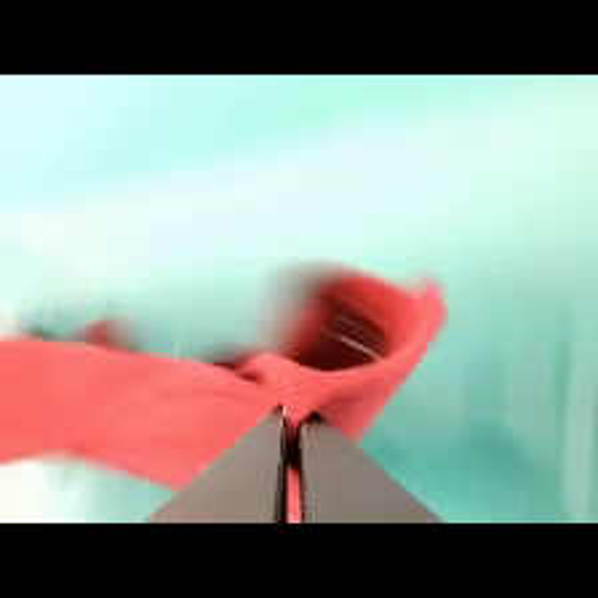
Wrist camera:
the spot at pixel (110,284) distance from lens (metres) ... 0.53
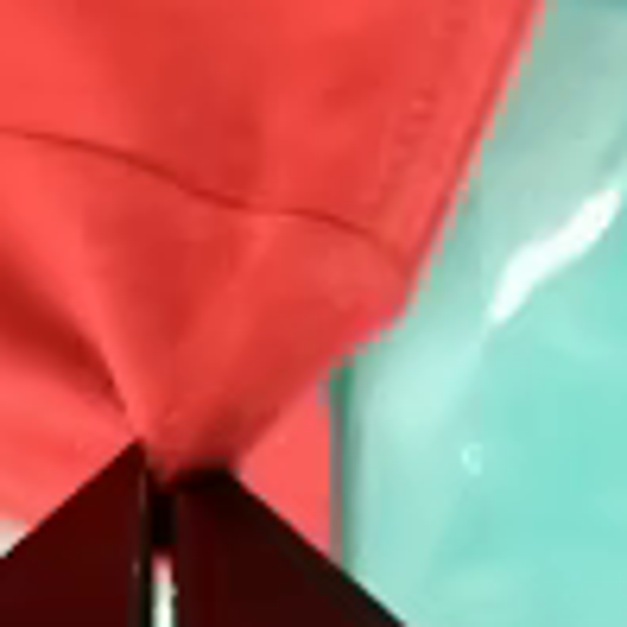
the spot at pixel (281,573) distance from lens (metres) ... 0.13
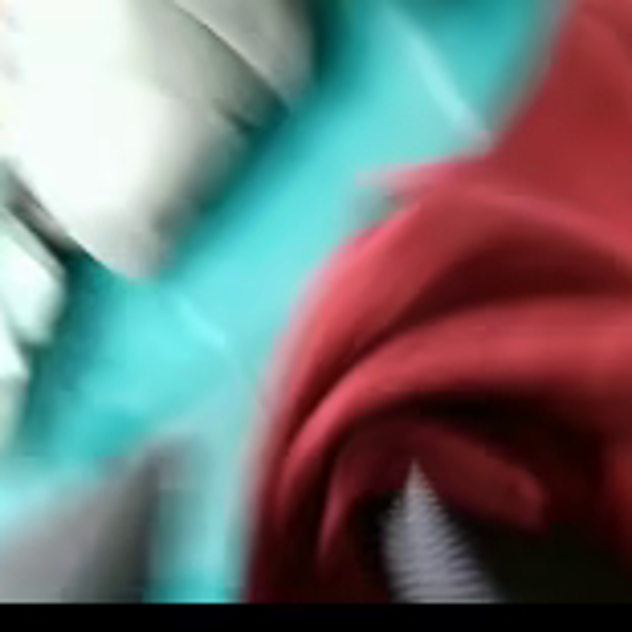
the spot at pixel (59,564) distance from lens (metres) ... 0.12
